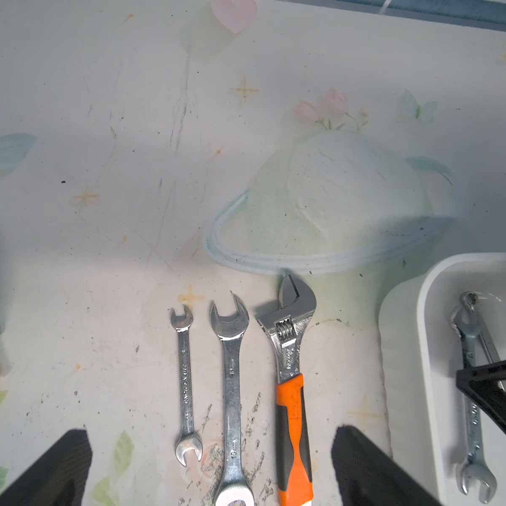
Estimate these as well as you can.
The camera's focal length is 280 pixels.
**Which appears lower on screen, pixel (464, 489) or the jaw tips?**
Pixel (464, 489)

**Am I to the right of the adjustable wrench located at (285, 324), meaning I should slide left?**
No

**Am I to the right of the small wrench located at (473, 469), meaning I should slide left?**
No

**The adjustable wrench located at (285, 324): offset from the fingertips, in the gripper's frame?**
Right 0.067 meters / down 0.068 meters / forward 0.144 meters

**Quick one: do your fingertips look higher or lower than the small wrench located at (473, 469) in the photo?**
Higher

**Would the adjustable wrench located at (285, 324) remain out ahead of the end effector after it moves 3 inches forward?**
Yes

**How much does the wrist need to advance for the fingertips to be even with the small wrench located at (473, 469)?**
0.084 meters

